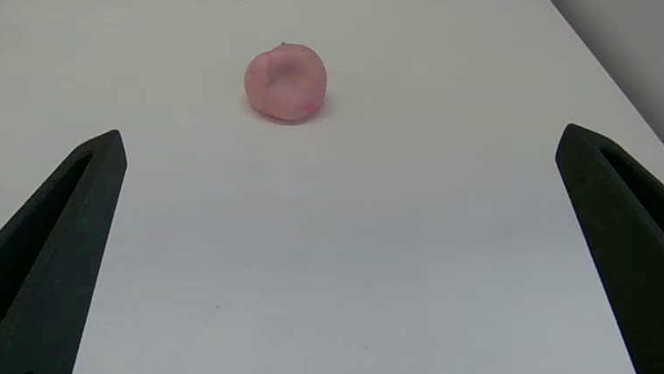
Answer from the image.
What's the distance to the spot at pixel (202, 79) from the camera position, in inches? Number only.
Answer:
19.8
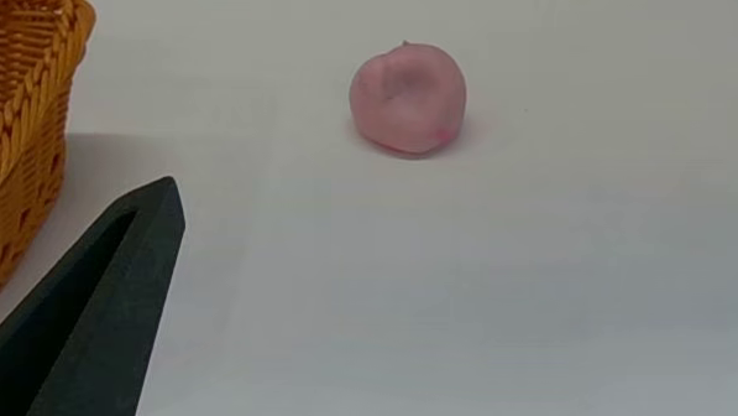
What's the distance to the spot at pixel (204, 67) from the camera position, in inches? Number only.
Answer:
21.5
